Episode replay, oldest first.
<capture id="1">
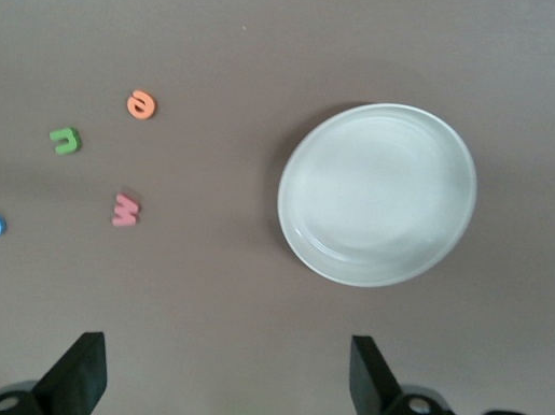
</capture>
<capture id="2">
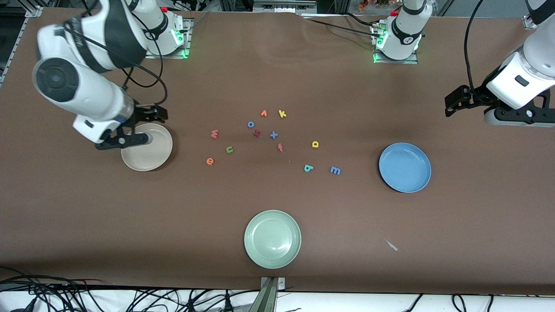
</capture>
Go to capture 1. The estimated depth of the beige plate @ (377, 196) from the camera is 445 millimetres.
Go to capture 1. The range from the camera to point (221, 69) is 390 millimetres.
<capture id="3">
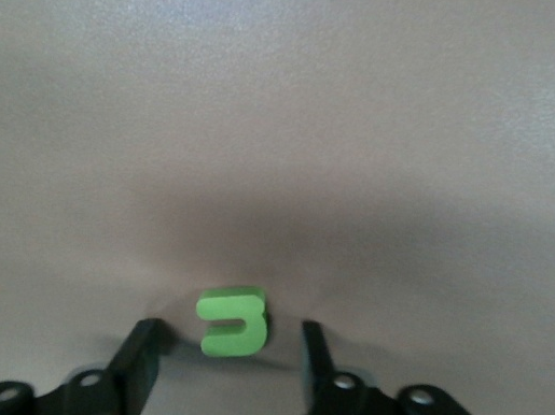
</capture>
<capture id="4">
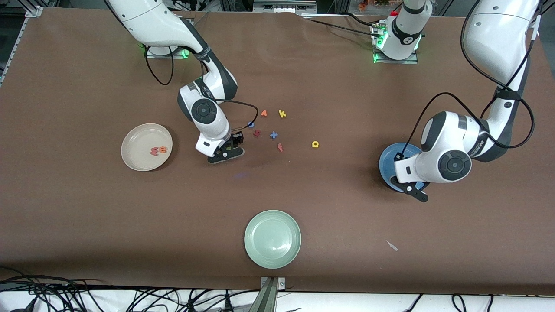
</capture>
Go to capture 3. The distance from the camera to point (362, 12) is 133 millimetres.
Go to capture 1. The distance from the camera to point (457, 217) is 442 millimetres.
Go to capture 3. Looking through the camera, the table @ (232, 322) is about 155 millimetres away.
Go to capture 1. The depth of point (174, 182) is 433 millimetres.
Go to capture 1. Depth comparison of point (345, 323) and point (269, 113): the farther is point (345, 323).
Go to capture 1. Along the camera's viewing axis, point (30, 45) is 373 millimetres out.
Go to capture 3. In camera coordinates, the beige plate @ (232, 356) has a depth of 159 millimetres.
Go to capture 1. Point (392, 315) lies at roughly 509 millimetres from the camera.
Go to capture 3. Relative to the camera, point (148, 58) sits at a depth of 135 millimetres.
